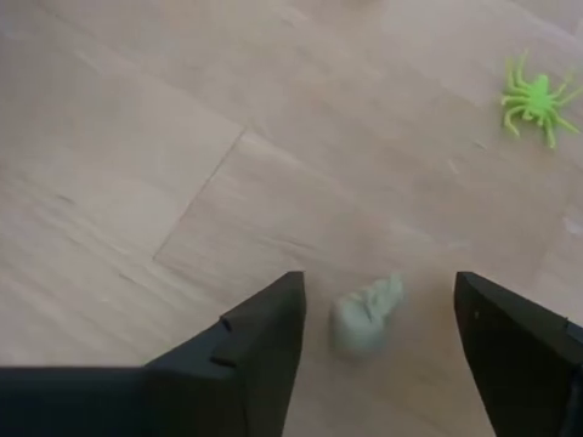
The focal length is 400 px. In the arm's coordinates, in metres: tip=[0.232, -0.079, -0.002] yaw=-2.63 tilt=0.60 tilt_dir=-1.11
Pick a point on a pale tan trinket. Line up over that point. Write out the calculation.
Pale tan trinket: at (366, 317)
Spot straight below the gripper: (372, 288)
Gap right in the image ~ -0.003 m
Gap up in the image ~ -0.009 m
Image right, in the arm's axes = (cos(yaw), sin(yaw)) = (cos(-2.63), sin(-2.63)) = (-0.872, -0.490)
Image up, in the arm's axes = (-sin(yaw), cos(yaw)) = (0.490, -0.872)
Move = gap right * image right + gap up * image up = -0.003 * (-0.872, -0.490) + (-0.009) * (0.490, -0.872) = (-0.002, 0.009) m
Target = tip + move = (0.232, -0.079) + (-0.002, 0.009) = (0.230, -0.070) m
Length of the move = sqrt((-0.002)**2 + 0.009**2) = 0.009 m
Lined up to begin with (within 0.02 m)? 0.009 < 0.02, so yes
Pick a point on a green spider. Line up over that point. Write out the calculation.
Green spider: at (538, 100)
Spot straight below the gripper: (372, 288)
Gap right in the image ~ 0.058 m
Gap up in the image ~ 0.064 m
Image right, in the arm's axes = (cos(yaw), sin(yaw)) = (cos(-2.63), sin(-2.63)) = (-0.872, -0.490)
Image up, in the arm's axes = (-sin(yaw), cos(yaw)) = (0.490, -0.872)
Move = gap right * image right + gap up * image up = 0.058 * (-0.872, -0.490) + 0.064 * (0.490, -0.872) = (-0.019, -0.084) m
Target = tip + move = (0.232, -0.079) + (-0.019, -0.084) = (0.213, -0.163) m
Length of the move = sqrt((-0.019)**2 + (-0.084)**2) = 0.086 m
Lined up to begin with (within 0.02 m)? 0.086 >= 0.02, so no
